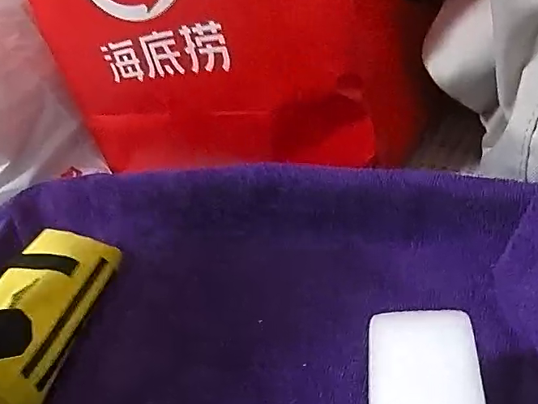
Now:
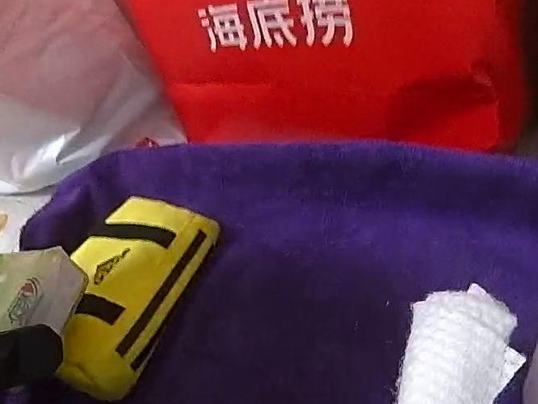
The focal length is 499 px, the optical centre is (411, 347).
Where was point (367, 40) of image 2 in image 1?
[242, 65]
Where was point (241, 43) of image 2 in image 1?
[138, 75]
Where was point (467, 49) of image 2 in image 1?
[334, 66]
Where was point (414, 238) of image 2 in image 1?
[292, 257]
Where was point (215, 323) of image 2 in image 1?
[111, 346]
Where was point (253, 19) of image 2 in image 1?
[145, 52]
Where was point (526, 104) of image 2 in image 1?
[411, 113]
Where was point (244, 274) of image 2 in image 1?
[139, 299]
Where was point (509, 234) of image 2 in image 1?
[382, 247]
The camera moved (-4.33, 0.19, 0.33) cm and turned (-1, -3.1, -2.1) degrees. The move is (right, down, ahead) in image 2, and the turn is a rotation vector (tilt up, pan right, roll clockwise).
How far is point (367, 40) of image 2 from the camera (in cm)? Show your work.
Match in image 1: (242, 65)
Lens distortion: too large to triangulate
Depth by eye ≈ 19.8 cm
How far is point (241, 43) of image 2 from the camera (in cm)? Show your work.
Match in image 1: (138, 75)
Lens distortion: too large to triangulate
Depth by eye ≈ 21.9 cm
